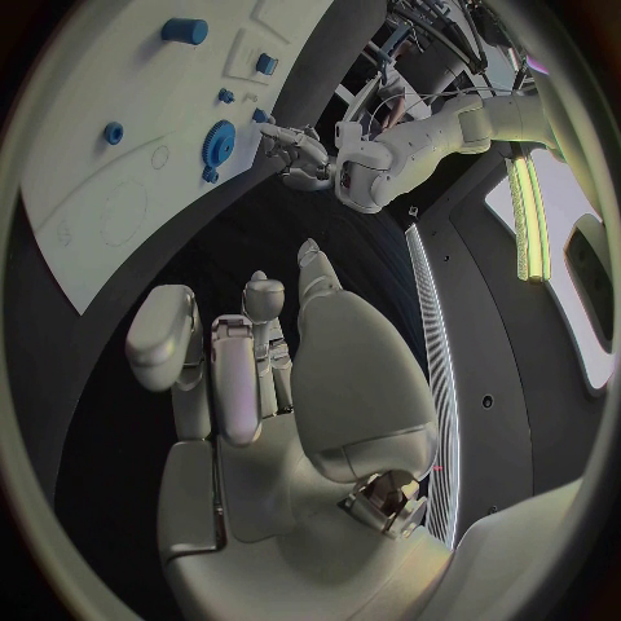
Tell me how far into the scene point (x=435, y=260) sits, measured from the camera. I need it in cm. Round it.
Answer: ~184 cm.
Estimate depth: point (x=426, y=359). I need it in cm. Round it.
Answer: ~142 cm.
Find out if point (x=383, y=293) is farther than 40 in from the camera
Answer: Yes.
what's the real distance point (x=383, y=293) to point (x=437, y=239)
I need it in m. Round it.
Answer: ~1.41 m.
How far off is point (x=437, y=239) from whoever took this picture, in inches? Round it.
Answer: ~75 in.
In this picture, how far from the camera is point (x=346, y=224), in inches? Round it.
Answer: ~57 in.
